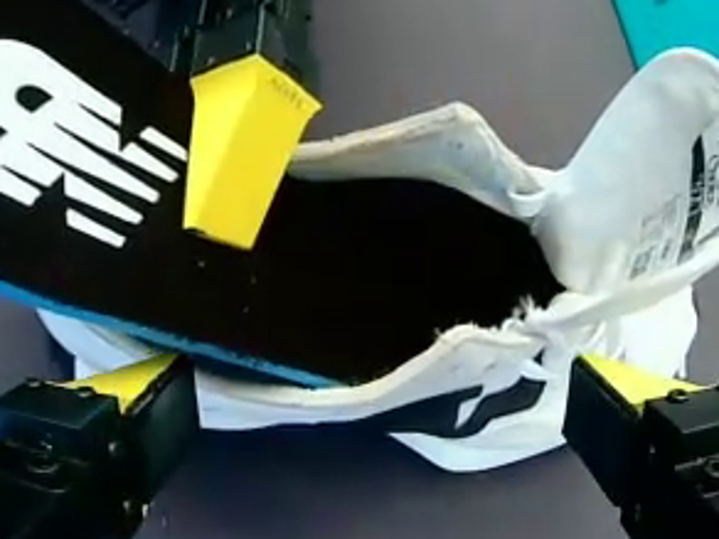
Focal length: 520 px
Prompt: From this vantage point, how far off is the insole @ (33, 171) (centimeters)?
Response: 7.1 centimetres

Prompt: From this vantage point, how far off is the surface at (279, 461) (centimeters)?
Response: 20.2 centimetres

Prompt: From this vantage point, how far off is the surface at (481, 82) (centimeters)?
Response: 30.8 centimetres

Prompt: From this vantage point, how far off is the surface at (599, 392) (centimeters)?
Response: 9.8 centimetres

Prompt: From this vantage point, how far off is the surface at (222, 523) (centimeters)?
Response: 18.6 centimetres

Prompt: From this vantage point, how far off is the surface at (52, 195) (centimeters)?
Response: 7.5 centimetres

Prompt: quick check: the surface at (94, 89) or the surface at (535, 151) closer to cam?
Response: The surface at (94, 89)

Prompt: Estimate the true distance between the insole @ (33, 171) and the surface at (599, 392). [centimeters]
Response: 11.3 centimetres

